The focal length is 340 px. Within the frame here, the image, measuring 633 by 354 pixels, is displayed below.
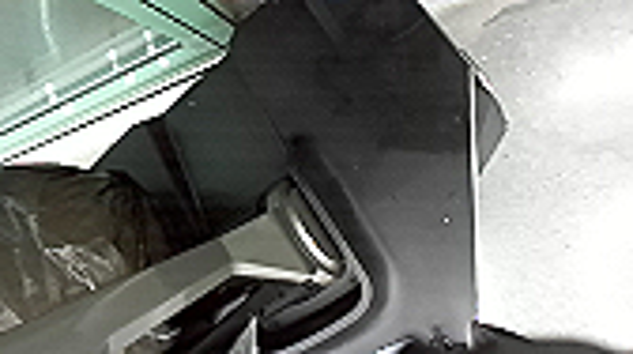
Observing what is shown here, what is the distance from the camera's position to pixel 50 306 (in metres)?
0.307

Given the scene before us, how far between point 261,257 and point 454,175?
0.742 feet

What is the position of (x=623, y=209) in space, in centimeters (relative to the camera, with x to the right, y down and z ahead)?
(55.2, 5.7, 61.0)

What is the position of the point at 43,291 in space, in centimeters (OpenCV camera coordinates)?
(-24.6, 10.4, 30.7)

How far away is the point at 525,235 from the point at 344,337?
18.24 inches

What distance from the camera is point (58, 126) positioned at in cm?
94.1

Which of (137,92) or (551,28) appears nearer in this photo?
(551,28)

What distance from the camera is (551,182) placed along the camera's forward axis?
63.8cm

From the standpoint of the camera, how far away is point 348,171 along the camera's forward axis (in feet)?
1.352

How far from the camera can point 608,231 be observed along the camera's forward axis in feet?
2.027

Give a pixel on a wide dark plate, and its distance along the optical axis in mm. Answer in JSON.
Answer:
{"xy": [405, 141], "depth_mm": 396}

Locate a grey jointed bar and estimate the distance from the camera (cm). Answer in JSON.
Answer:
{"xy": [171, 273], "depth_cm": 21.7}

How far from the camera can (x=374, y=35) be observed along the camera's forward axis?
0.414m

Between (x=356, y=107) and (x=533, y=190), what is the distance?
44.5cm

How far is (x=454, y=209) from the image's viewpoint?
0.372 meters

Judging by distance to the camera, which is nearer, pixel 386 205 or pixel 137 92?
pixel 386 205

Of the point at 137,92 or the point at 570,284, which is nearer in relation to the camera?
the point at 570,284

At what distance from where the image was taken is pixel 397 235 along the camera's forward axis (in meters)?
0.387

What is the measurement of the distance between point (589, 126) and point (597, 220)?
17.3cm
